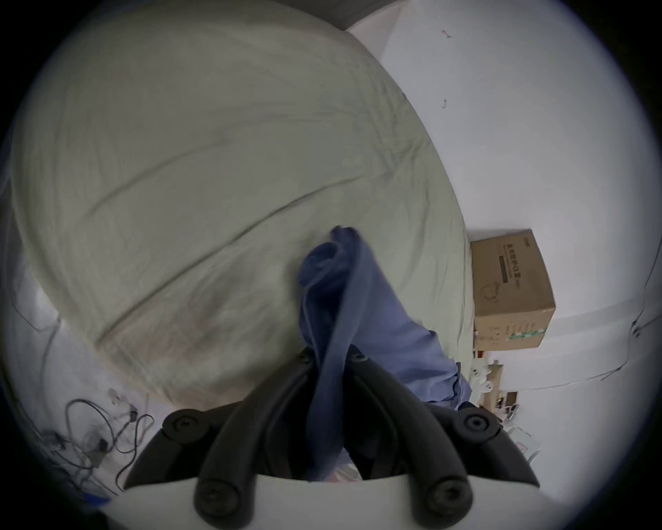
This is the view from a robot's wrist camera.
> depth from camera for the spot at pixel (266, 119)
(in meters)
0.119
> distance camera the spot at pixel (169, 173)
(in meters)
0.072
> The spot at pixel (402, 279) is how far from the camera (meters)?
0.230
